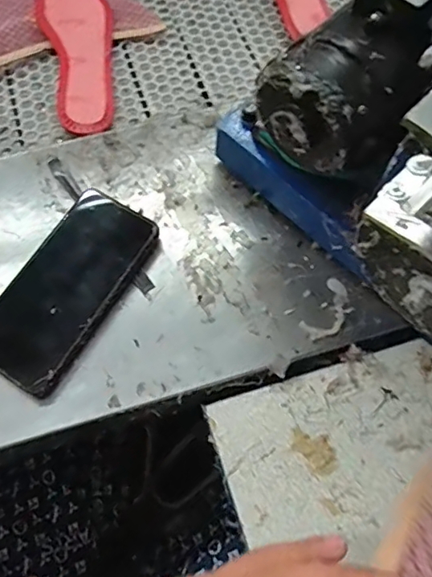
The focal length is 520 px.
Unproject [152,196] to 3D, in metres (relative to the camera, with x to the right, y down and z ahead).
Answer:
(-0.058, -0.083, 0.458)

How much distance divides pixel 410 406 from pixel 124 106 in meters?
0.39

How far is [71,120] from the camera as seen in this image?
496 mm

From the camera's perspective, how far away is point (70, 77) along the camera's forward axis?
0.52 metres

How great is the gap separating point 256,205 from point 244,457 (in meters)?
0.21

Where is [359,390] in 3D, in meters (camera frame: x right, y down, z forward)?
(0.107, 0.075, 0.407)

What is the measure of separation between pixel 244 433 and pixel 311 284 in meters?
0.13

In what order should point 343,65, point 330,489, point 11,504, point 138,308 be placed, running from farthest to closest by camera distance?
point 11,504 → point 138,308 → point 330,489 → point 343,65

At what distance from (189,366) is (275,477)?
9.9cm

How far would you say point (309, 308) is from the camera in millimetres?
420

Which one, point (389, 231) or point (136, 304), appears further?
point (136, 304)

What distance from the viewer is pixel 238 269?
0.43m

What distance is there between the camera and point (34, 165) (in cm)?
45.4

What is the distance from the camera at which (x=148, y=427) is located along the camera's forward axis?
1.06m

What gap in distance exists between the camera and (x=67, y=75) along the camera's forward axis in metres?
0.52

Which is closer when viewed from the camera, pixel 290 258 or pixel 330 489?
pixel 330 489

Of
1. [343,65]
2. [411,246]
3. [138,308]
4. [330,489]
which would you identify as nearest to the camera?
[411,246]

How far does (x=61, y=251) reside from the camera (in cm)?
41.4

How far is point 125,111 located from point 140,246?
0.18 m

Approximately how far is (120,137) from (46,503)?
349 mm

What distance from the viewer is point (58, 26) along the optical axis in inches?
21.30

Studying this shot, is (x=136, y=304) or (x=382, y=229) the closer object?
(x=382, y=229)

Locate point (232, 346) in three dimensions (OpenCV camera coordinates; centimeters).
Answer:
(1.2, 4.4, 40.9)
